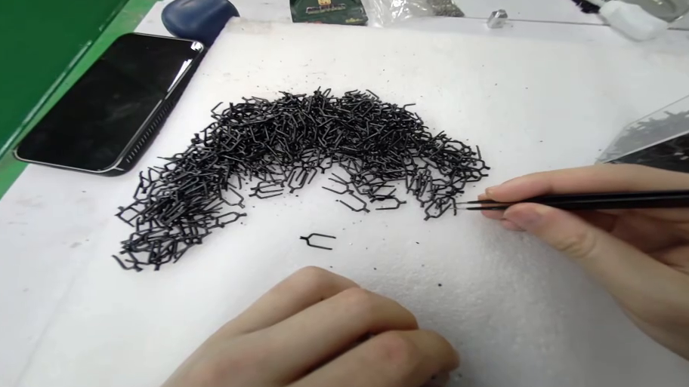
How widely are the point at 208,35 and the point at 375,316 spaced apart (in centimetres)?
29.3

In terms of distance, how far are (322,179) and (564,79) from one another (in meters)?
0.215

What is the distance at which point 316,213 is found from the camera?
0.468 feet

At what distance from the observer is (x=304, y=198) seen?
0.480ft

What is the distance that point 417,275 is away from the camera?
0.418ft

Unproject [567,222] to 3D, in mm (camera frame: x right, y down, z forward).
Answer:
(90, 16, 90)

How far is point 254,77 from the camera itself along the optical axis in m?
0.185

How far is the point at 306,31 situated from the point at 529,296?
0.993 ft

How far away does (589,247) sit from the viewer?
86 millimetres

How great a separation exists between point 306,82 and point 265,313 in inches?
7.58

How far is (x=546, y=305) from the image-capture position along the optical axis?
0.118 m

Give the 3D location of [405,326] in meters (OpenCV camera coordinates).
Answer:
(0.026, 0.073, 0.100)

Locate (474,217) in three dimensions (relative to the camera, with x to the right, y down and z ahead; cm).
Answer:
(7.6, 1.9, 13.6)

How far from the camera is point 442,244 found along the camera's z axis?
0.132 m

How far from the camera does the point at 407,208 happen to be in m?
0.140

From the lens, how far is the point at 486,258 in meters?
0.127

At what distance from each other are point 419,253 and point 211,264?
4.43 inches

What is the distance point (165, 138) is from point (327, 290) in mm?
165
